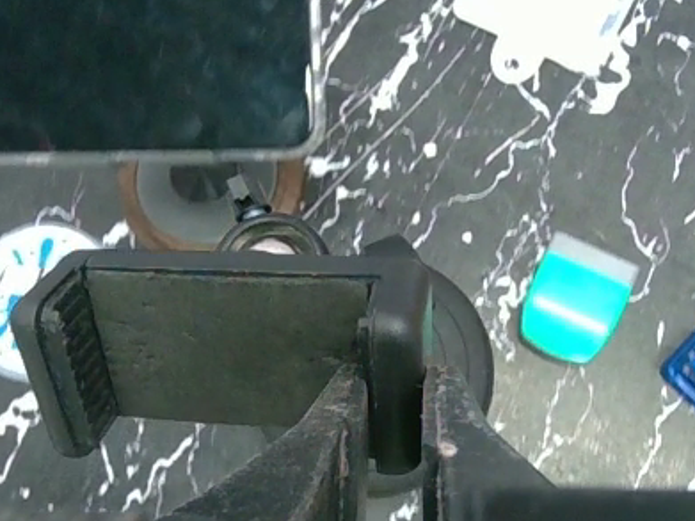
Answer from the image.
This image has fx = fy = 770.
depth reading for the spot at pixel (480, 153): 38.2 cm
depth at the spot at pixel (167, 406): 15.9 cm
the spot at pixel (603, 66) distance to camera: 38.2 cm
